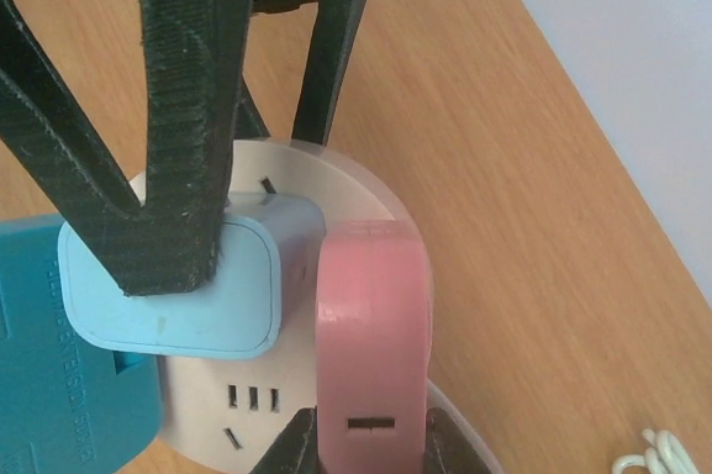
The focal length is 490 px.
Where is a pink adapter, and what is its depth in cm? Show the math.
Position in the image: (374, 303)
Edge pixels: (317, 391), (426, 391)
Size in pixels = 426 - 317 = 109 px
Physical size ≈ 1.8 cm
Depth = focal length × physical size / size in pixels = 490 × 1.8 / 109 = 8.1 cm
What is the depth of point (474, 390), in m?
0.319
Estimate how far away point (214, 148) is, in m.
0.076
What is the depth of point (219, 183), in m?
0.081
